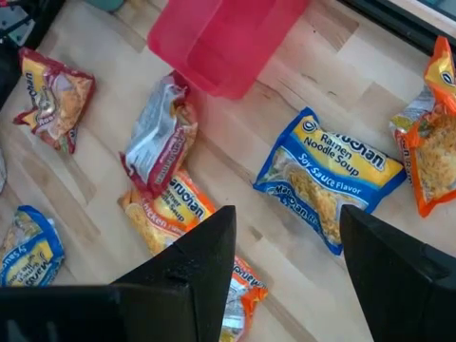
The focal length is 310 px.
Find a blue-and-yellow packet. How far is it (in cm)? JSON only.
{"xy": [26, 260], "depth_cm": 46.8}
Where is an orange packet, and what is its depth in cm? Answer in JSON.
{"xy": [167, 217], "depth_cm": 38.9}
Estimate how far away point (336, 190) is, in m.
0.313
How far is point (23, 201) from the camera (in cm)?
52.8
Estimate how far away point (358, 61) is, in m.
0.352
